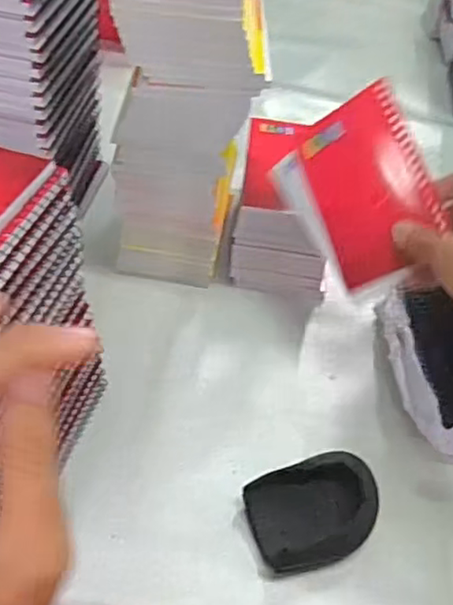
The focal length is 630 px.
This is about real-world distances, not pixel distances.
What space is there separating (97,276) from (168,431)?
0.495ft

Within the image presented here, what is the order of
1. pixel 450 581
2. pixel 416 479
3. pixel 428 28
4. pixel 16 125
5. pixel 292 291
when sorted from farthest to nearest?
pixel 428 28 → pixel 292 291 → pixel 16 125 → pixel 416 479 → pixel 450 581

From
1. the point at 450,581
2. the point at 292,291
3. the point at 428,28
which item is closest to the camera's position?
the point at 450,581

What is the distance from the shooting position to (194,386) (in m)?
0.479

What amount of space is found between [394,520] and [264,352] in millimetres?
163

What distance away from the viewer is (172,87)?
1.389ft

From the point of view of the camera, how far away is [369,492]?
407mm

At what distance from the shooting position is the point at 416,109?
0.814m

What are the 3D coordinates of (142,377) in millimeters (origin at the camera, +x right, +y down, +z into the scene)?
(-65, 58, 476)

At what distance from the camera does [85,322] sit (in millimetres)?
418

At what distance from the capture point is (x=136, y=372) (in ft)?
1.568

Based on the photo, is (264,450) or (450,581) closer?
(450,581)

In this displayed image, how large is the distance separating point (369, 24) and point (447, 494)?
0.709 m

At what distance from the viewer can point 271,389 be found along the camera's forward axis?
1.597 ft

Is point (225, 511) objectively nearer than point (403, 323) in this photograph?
Yes

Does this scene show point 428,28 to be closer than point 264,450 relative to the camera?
No

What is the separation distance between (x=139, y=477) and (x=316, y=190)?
0.792 ft

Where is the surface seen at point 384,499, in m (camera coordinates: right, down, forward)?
(0.107, 0.135, 0.422)

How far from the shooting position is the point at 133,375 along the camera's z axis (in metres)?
0.476

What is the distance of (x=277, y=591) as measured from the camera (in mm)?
375

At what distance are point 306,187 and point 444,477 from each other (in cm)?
23.1

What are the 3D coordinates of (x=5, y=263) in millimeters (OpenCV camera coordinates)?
(-108, -19, 306)

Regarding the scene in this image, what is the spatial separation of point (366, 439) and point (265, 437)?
7.4 cm
